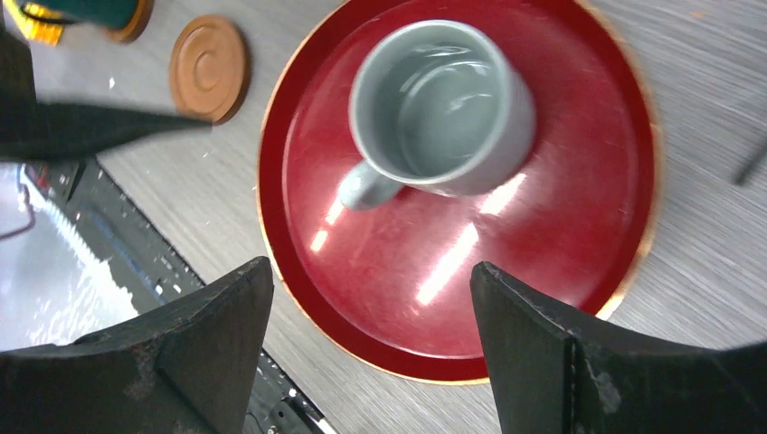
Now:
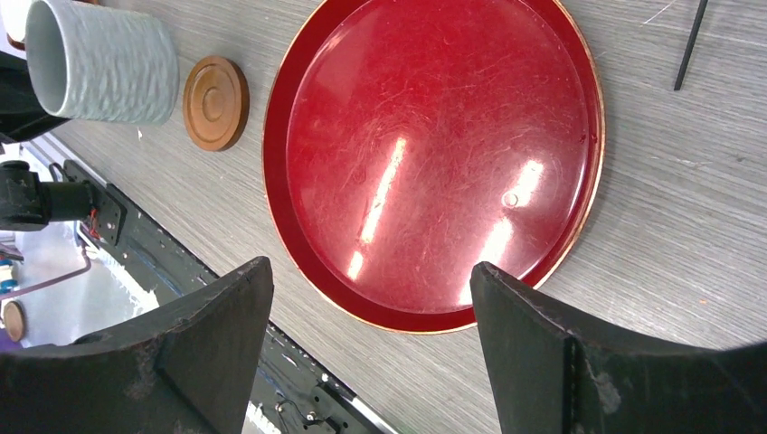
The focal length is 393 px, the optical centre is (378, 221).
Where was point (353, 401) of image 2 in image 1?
[319, 423]
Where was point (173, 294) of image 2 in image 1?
[131, 270]
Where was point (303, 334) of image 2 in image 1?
[275, 344]
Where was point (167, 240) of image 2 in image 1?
[131, 209]
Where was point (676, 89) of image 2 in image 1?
[736, 183]
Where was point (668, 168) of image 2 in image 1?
[708, 263]
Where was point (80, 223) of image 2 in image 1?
[25, 167]
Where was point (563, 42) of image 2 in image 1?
[627, 103]
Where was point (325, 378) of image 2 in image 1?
[292, 393]
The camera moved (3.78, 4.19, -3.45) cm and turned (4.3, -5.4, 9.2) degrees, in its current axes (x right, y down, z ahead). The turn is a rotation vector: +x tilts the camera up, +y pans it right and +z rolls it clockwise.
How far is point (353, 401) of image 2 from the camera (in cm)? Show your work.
Match in image 1: (319, 423)
Lens distortion: small
With the camera's turn undone = (319, 423) rotated by (-4.3, 5.4, -9.2) degrees = (391, 465)
Disparity in y = 465 - 401 = 64 px
Pixels from centre = 465 - 221 = 244 px
Depth = (focal length * move down - pixels from centre * move ahead) / disparity = (393 * 4.19 - 244 * (-3.45)) / 64 = (1646.67 - (-841.8)) / 64 = 2488.47 / 64 = 38.9 cm
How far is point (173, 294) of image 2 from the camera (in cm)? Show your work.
Match in image 1: (131, 270)
Lens distortion: small
With the camera's turn undone = (131, 270) rotated by (-4.3, 5.4, -9.2) degrees = (189, 332)
Disparity in y = 332 - 294 = 38 px
Pixels from centre = 332 - 221 = 111 px
Depth = (focal length * move down - pixels from centre * move ahead) / disparity = (393 * 4.19 - 111 * (-3.45)) / 38 = (1646.67 - (-382.95)) / 38 = 2029.62 / 38 = 53.4 cm
